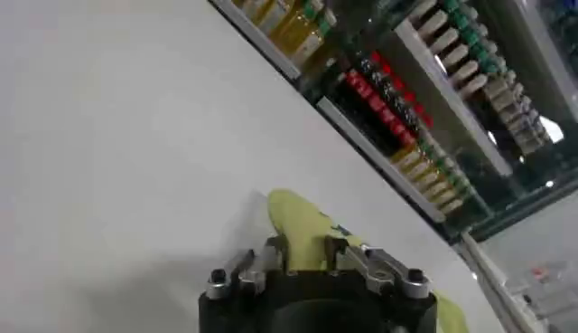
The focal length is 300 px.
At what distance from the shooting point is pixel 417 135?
3.974 ft

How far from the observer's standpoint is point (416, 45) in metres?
1.006

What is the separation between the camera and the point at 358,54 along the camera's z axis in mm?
924

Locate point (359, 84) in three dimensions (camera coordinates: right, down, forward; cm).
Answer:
(25.6, -31.3, 108.9)

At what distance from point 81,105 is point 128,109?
0.097 feet

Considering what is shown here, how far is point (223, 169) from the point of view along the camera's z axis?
0.767 ft

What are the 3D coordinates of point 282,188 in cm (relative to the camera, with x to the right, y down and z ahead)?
(-0.7, 1.7, 28.1)

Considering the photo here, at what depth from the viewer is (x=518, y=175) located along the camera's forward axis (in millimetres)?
1309

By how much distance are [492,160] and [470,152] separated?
287mm

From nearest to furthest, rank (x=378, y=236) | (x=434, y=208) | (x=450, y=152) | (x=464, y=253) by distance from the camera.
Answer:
(x=378, y=236) < (x=464, y=253) < (x=434, y=208) < (x=450, y=152)

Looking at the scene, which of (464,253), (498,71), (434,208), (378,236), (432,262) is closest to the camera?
(378,236)

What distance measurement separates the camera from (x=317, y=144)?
0.460 meters

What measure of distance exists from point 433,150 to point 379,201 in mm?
854

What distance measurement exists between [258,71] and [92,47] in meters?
0.281

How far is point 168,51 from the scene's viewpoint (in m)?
0.284

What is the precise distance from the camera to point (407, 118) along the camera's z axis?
117.2cm

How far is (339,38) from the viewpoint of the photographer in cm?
96.0

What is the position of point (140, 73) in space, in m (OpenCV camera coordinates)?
(-0.115, -0.074, 0.228)

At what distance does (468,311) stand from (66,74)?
0.644 meters

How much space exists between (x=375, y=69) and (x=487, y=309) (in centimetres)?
80.1

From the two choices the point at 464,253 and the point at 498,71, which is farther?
the point at 464,253

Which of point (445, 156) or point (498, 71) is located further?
point (445, 156)

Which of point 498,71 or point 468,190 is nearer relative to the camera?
point 498,71
